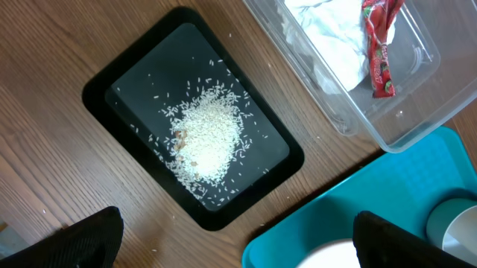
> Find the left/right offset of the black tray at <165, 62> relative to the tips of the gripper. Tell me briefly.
10.5 centimetres to the left.
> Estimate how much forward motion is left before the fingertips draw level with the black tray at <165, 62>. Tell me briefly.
That'd be 27.9 centimetres.
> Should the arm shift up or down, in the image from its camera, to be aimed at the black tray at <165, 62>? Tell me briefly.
Up in the wrist-cam view.
